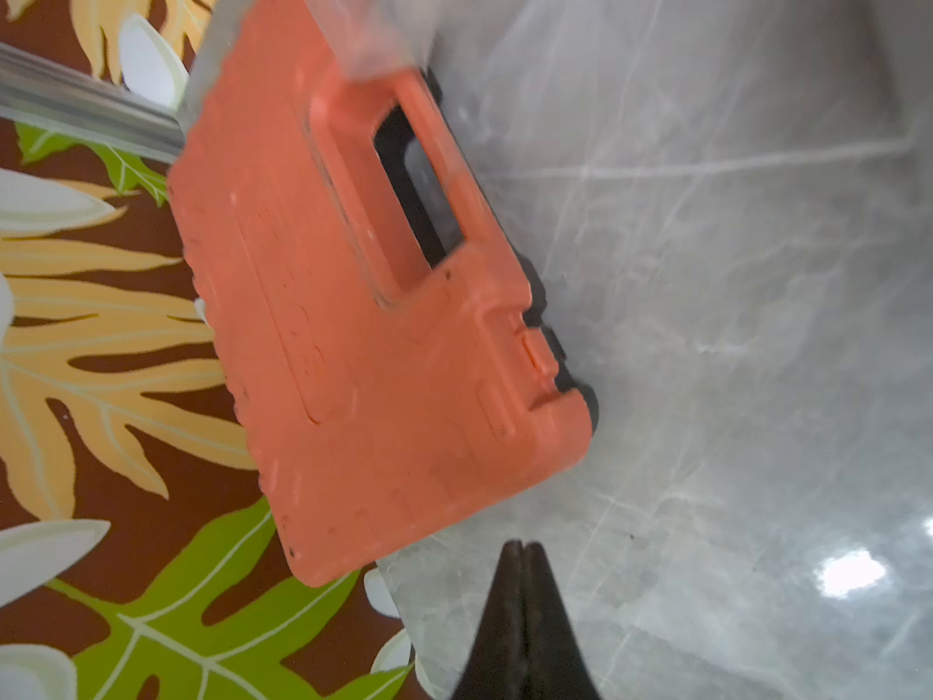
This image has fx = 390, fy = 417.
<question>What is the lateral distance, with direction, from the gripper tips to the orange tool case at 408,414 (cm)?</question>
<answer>That's 5 centimeters left.</answer>
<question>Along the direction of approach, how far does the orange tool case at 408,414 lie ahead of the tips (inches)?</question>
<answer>The orange tool case at 408,414: 3 inches.</answer>
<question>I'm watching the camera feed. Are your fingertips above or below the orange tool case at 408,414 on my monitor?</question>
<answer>In the photo, the fingertips are below the orange tool case at 408,414.</answer>
